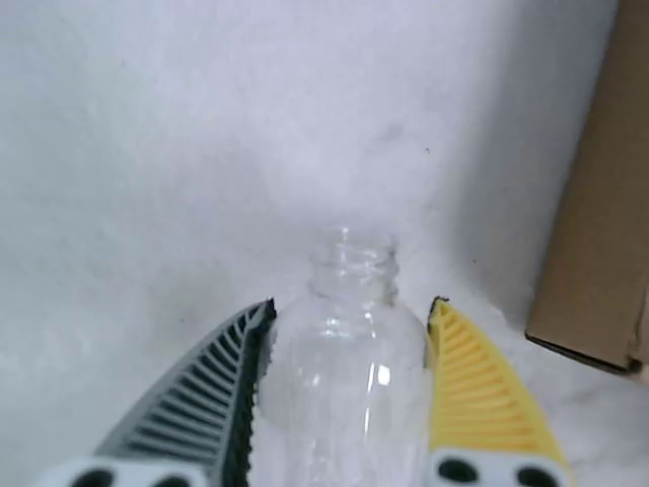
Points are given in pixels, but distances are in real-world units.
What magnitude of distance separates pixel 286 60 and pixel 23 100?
0.089m

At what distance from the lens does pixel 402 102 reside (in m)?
0.160

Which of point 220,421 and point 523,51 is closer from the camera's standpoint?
point 220,421

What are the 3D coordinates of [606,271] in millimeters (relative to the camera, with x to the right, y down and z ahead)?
(75, 7, 123)

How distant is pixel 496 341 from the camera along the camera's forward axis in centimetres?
15.8

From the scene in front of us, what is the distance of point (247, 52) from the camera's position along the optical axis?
15.8cm

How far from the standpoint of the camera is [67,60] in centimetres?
15.5

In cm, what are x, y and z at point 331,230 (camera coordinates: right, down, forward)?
(0.2, -0.5, 15.6)

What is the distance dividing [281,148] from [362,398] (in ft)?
0.286

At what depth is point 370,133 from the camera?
0.520ft

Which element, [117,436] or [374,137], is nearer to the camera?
[117,436]

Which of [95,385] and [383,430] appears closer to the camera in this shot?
[383,430]

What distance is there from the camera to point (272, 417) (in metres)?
0.112

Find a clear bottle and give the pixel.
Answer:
[349, 386]

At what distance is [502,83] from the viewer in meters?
0.162

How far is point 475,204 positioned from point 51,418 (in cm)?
15.8

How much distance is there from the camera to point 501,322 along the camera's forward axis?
158 millimetres

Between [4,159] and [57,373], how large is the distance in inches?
2.87
